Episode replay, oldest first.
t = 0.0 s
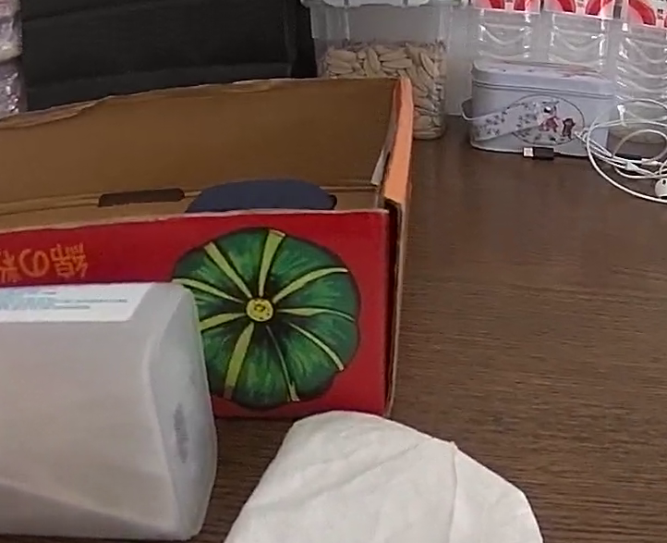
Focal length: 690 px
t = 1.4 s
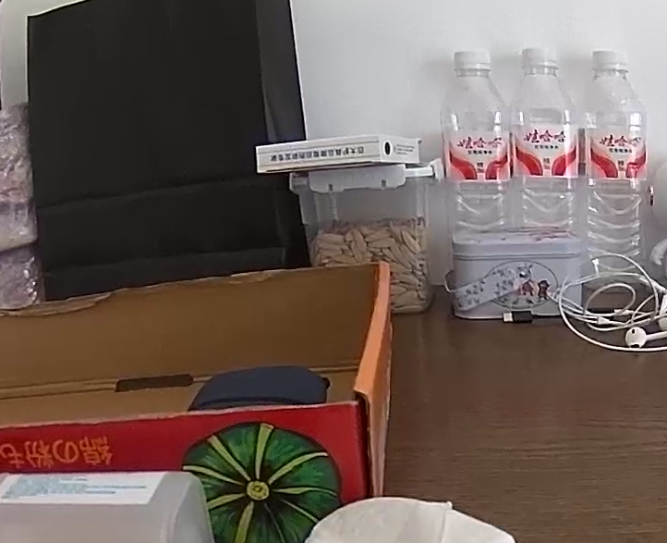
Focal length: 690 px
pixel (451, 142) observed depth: 615 mm
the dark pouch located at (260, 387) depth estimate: 347 mm
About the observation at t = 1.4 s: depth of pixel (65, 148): 628 mm
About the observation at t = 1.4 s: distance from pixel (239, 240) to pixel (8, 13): 442 mm
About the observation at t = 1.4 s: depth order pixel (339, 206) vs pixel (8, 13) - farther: pixel (8, 13)
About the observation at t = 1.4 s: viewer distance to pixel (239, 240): 601 mm
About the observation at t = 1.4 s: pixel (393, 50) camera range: 652 mm
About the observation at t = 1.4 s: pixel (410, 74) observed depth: 653 mm
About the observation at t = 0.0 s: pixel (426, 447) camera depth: 178 mm
